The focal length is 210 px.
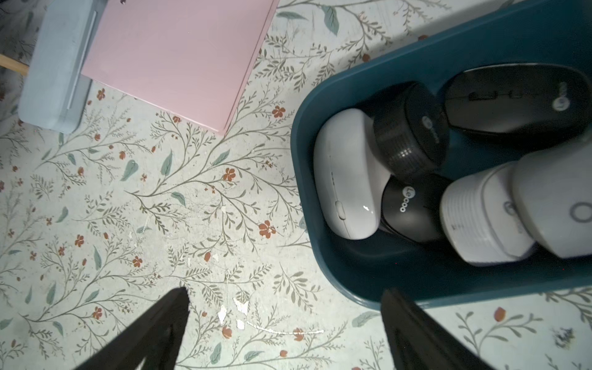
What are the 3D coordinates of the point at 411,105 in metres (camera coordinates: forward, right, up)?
(0.150, 0.090, 0.051)

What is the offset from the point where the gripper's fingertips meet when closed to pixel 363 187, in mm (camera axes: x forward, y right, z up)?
(74, 62, 46)

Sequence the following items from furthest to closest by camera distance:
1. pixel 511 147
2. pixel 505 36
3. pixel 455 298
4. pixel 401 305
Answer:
pixel 511 147 > pixel 505 36 > pixel 455 298 > pixel 401 305

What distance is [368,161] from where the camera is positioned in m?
0.168

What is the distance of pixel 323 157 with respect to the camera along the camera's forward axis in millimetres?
182

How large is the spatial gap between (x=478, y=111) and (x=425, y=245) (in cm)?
12.0

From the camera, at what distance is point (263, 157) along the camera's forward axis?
0.792 ft

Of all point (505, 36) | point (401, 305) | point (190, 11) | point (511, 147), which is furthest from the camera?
point (190, 11)

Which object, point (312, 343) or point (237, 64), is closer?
point (312, 343)

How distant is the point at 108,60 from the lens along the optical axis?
0.951 ft

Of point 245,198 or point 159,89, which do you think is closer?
point 245,198

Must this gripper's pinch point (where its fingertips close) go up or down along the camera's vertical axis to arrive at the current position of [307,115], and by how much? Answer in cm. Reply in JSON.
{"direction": "up", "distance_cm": 10.2}

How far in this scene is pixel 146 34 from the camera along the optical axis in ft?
0.925

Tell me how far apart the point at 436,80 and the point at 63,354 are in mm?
553

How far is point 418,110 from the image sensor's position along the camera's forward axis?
152 mm

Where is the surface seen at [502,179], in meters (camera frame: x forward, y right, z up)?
(0.145, 0.151, 0.001)

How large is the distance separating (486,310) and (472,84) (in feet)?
0.613

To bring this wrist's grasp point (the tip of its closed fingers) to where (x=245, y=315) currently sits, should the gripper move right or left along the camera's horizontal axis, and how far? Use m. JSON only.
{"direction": "left", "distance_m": 0.046}

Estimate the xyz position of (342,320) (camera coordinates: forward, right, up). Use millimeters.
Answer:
(206, 55, -129)

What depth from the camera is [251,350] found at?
0.224 metres

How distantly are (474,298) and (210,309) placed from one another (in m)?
0.243

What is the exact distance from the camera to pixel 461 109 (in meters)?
0.189

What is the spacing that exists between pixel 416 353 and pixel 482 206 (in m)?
0.114

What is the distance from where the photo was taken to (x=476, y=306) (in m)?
0.182

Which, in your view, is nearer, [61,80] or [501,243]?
[501,243]

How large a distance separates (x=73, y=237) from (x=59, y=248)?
30 mm

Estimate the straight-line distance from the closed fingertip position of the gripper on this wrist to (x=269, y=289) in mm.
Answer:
144
